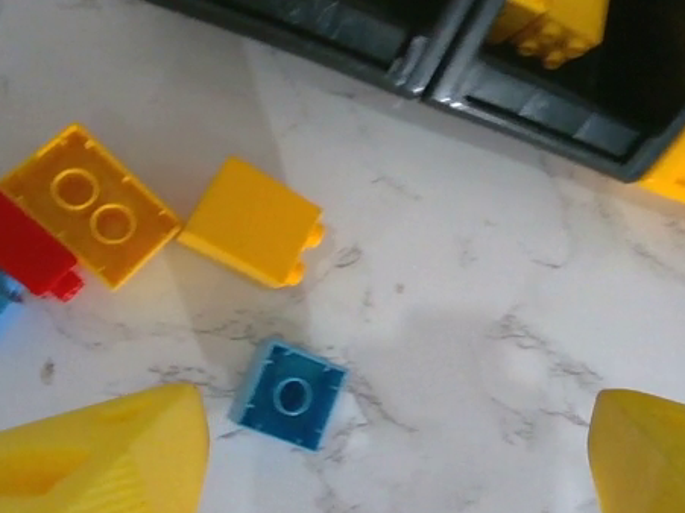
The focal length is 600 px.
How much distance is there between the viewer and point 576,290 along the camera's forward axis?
29.2 centimetres

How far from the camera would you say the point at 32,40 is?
8.56 inches

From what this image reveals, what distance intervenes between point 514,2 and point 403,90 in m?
0.067

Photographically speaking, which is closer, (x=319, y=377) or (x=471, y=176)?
(x=319, y=377)

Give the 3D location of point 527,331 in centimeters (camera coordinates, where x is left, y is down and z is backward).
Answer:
(-8.9, 3.6, -27.9)

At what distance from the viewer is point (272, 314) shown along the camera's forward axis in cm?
23.8

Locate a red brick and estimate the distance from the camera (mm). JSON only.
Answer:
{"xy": [5, 236], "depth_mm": 182}

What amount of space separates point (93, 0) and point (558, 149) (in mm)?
200

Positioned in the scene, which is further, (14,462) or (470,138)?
(470,138)

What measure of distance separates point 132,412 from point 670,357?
0.308m

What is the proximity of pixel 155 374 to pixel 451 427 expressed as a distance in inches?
4.95

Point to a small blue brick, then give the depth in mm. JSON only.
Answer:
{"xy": [289, 395], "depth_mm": 217}

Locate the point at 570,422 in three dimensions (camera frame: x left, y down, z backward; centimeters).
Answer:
(-11.1, 8.1, -28.3)

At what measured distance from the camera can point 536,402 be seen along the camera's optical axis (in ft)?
0.911

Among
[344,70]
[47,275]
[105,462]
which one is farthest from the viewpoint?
[344,70]

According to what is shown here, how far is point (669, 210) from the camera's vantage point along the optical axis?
1.054ft

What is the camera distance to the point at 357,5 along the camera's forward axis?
0.214 metres

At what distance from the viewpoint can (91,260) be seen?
0.197m

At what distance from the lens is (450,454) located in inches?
10.19
